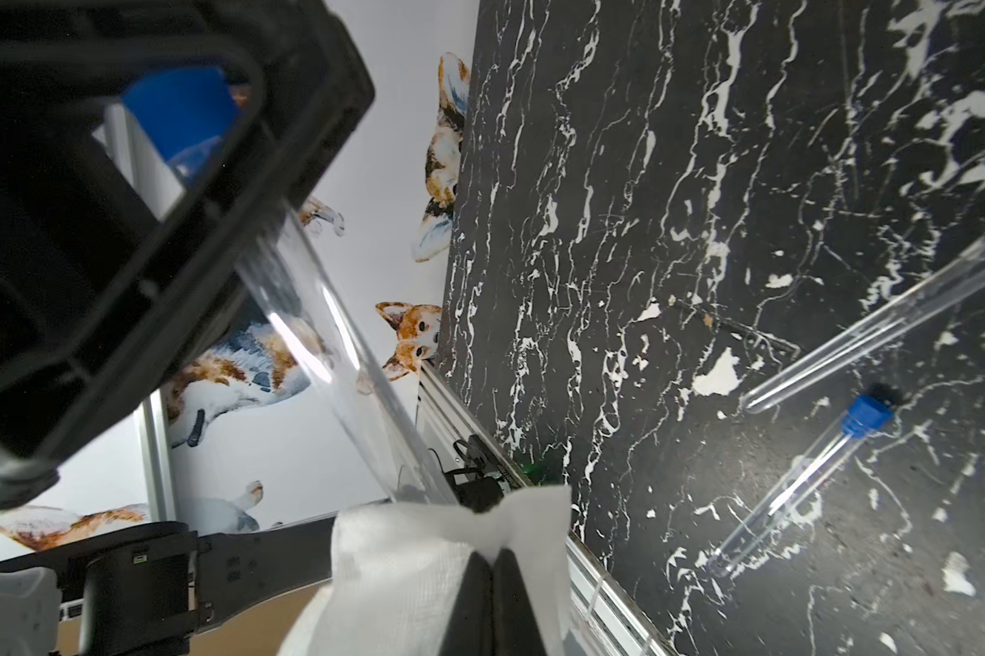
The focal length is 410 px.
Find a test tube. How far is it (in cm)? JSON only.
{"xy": [868, 415], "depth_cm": 22.2}
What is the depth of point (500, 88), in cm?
51.9
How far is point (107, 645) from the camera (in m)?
0.277
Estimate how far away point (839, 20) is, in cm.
23.4
